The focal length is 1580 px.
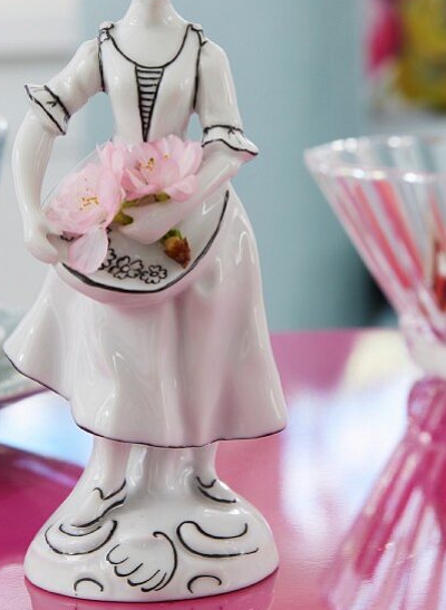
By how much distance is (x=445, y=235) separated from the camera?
847 millimetres

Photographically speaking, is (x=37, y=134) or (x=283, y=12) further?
(x=283, y=12)

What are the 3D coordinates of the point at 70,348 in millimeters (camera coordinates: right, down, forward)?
(-49, 14, 515)

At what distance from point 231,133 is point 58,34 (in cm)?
180

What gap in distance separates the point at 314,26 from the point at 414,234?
2.19 ft

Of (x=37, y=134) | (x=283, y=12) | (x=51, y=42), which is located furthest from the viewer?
(x=51, y=42)

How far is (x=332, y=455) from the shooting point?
66cm

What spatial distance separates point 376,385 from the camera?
31.1 inches

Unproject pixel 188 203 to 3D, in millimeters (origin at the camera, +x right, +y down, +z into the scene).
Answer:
(-10, -30, 471)

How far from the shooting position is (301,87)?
4.82 ft

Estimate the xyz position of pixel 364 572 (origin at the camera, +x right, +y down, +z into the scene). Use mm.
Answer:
(46, 87, 520)

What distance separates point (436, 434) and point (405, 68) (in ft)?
3.72

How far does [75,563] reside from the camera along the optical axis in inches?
19.6

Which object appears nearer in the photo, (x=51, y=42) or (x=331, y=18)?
(x=331, y=18)

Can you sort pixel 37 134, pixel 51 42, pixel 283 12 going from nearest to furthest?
pixel 37 134 < pixel 283 12 < pixel 51 42

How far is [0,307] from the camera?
82cm

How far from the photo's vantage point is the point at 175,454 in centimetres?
52

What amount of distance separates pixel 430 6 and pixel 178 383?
4.41 feet

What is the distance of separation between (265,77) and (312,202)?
131 millimetres

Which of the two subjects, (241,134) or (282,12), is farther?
(282,12)

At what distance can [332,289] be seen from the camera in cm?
148

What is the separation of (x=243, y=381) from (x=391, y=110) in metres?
1.32

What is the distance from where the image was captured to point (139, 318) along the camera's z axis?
49 centimetres
